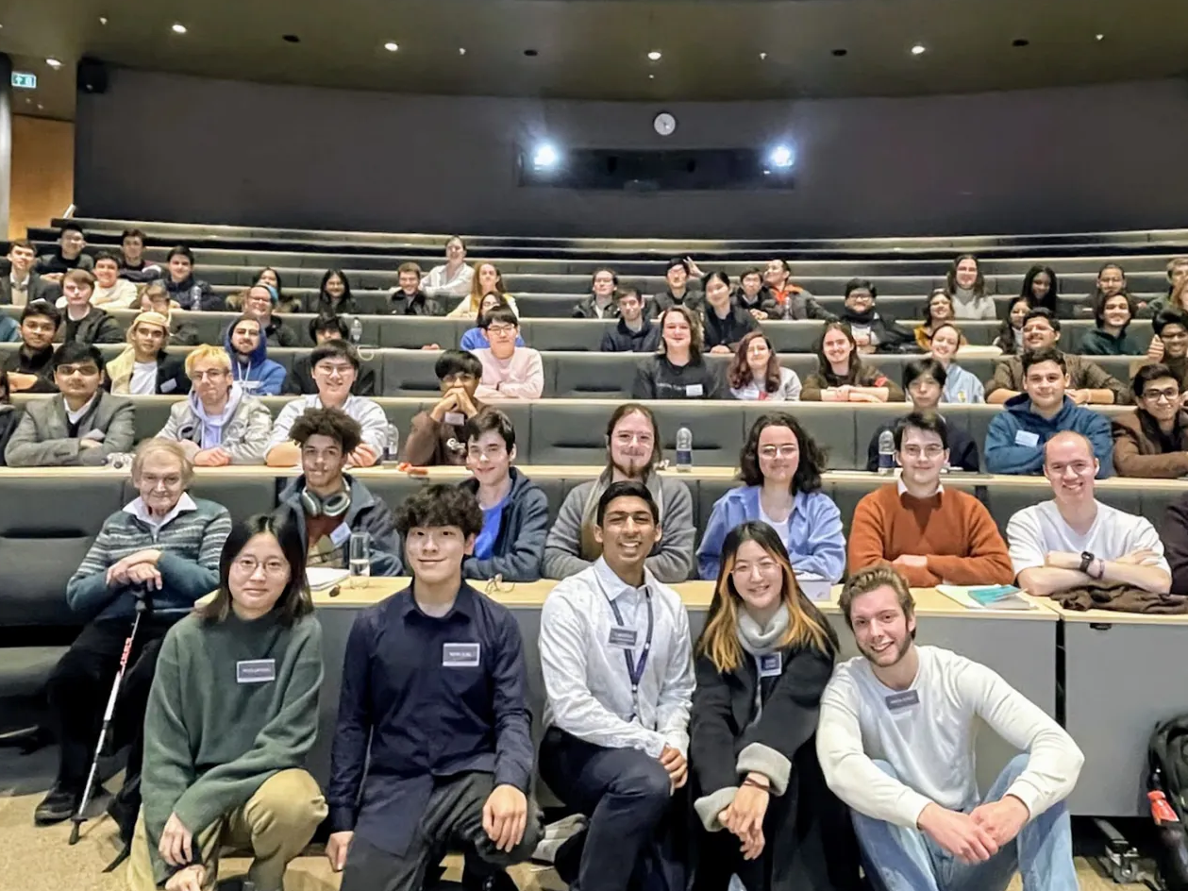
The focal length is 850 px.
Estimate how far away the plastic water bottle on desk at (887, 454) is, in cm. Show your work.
Edge pixels: (887, 428), (887, 473)
Real span ≈ 16.3 cm
Span in the image = 473 − 428 = 45 px
Distance = focal length × real span ÷ span in the image = 850 × 16.3 ÷ 45 = 307.9 cm
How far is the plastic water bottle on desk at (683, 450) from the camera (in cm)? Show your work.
Edge pixels: (684, 426), (683, 470)
Real span ≈ 17.1 cm
Span in the image = √((684 − 683)² + (470 − 426)²) = 44 px
Distance = focal length × real span ÷ span in the image = 850 × 17.1 ÷ 44 = 330.3 cm
